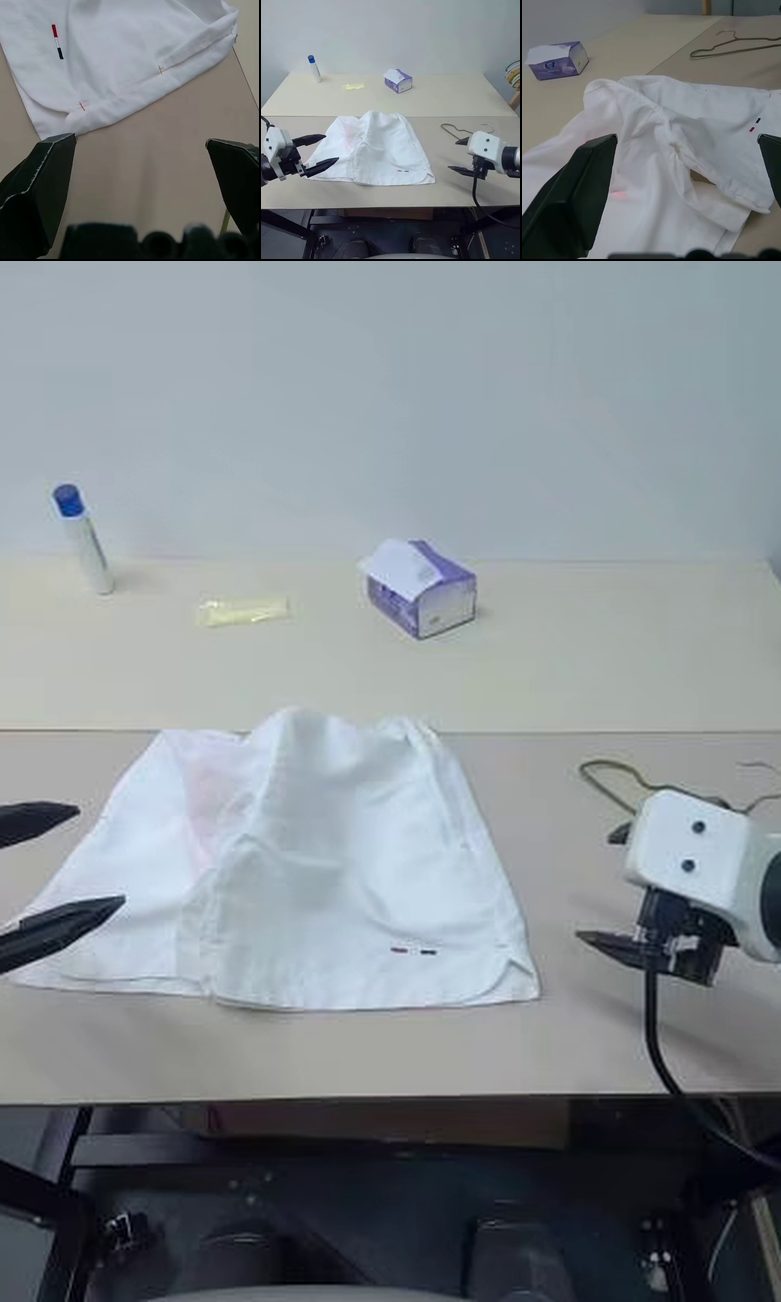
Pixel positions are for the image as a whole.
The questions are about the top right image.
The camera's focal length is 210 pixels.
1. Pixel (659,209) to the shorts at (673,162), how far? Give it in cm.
4.9 cm
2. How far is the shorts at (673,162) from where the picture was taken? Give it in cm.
19.7 cm
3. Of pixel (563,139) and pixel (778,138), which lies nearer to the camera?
pixel (778,138)
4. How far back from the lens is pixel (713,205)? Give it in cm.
19.6 cm
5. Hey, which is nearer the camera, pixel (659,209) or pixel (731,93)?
pixel (659,209)
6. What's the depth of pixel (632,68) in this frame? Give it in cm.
52.6 cm
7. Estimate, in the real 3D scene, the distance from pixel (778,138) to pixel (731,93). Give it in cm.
27.3 cm
